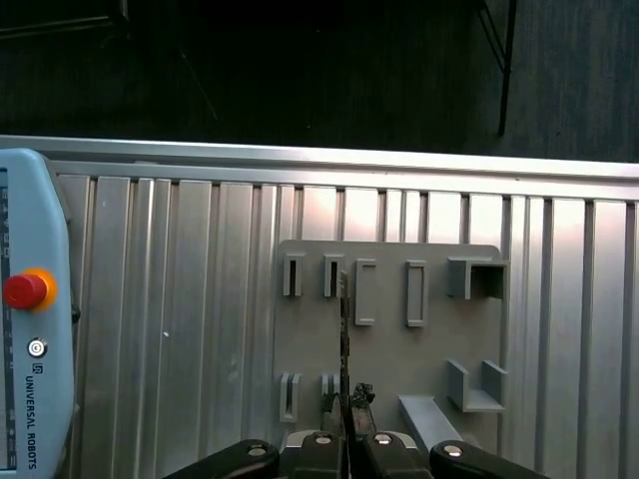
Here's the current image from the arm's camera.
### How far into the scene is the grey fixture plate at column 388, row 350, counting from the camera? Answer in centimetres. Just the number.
36.5

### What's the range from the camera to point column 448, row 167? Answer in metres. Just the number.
0.374

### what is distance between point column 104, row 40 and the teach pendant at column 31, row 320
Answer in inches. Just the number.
47.1

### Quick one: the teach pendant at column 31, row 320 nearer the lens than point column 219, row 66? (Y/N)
Y

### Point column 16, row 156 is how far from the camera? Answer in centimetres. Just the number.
33.6

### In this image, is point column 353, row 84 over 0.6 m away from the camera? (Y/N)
Y

